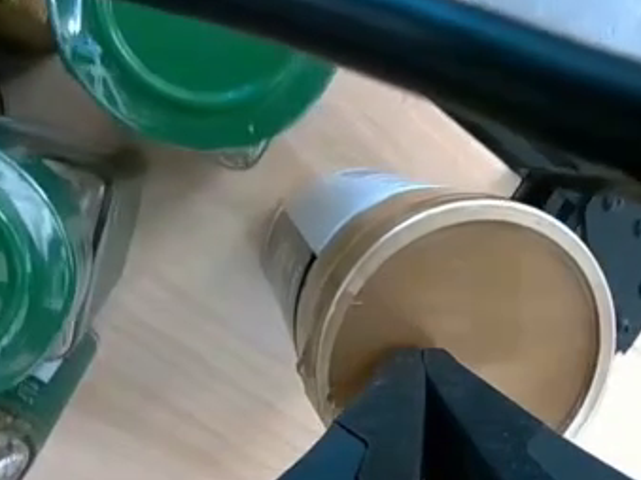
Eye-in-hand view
Where along the depth axis is the surface at (57, 462), counting from the camera? In m, please. Tell me briefly.
Answer:
Somewhere near 0.213 metres.
the camera and the surface at (537, 356) more than 0.16 metres apart?
Answer:
nope
the surface at (443, 301) further from lens than the surface at (373, 426)
Answer:
yep
So how far is the surface at (38, 358) from the surface at (57, 462)? In m, please. Tell me briefly.
Answer:
Just about 0.138 metres.
what depth is the surface at (38, 358) at
In m, please. Tell me briefly.
Answer:
0.097 metres, roughly.
Which one's further back, the surface at (356, 176) or the surface at (116, 10)? Tell me briefly.
Answer:
That's the surface at (356, 176).
